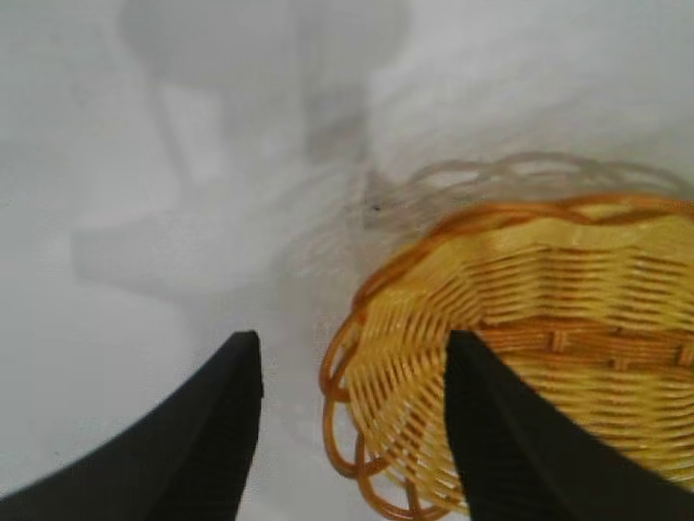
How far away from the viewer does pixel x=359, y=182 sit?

Approx. 19.3 cm.

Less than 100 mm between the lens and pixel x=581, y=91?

No.

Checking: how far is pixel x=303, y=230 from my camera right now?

Approx. 19.8 cm.

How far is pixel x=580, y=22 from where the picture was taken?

Approx. 17.7 cm.

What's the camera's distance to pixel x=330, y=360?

Approx. 20.7 cm.

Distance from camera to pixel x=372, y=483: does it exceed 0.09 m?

Yes.

